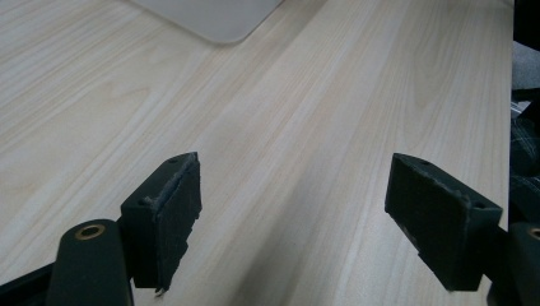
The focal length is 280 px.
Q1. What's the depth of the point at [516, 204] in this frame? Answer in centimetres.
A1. 21.9 centimetres

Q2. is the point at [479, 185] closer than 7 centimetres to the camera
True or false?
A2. false

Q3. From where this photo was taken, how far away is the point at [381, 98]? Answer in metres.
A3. 0.203 metres

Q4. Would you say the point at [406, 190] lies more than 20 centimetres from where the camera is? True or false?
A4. false

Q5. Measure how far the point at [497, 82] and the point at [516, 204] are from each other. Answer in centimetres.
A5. 10.3 centimetres

